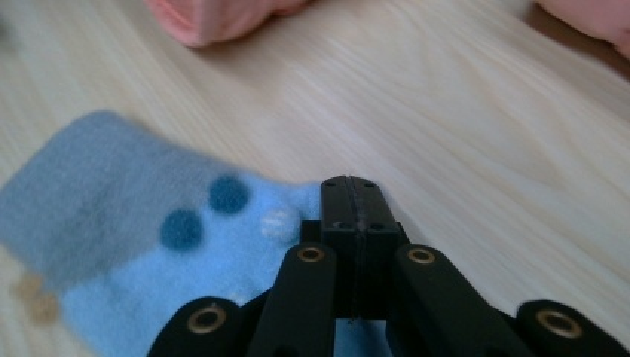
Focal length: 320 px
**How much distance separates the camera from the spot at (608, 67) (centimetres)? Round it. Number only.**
13

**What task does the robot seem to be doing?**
Picking up or handling a sock

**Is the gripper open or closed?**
Closed

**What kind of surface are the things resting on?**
A light wood-grain surface

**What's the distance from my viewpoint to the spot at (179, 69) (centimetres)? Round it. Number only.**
15

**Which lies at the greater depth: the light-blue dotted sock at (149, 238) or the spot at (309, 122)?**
spot at (309, 122)

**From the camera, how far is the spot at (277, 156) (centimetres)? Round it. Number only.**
13

